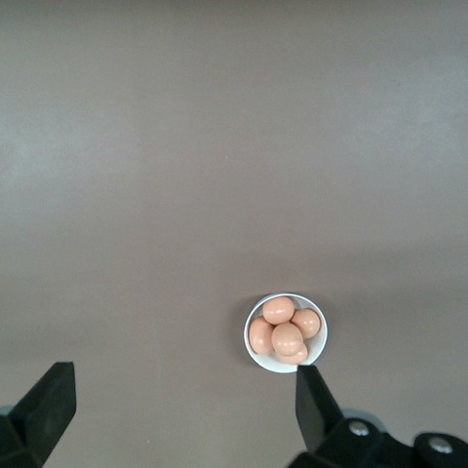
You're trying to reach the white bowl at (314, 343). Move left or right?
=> Right.
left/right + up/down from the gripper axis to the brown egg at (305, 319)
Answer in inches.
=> Right 5.6 inches, down 3.9 inches.
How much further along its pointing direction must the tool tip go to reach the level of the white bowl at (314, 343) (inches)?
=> Approximately 14.5 inches.
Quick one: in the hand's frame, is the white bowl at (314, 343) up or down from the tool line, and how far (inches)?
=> Down 5.5 inches.
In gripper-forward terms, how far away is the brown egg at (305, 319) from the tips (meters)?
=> Approximately 0.355 meters.
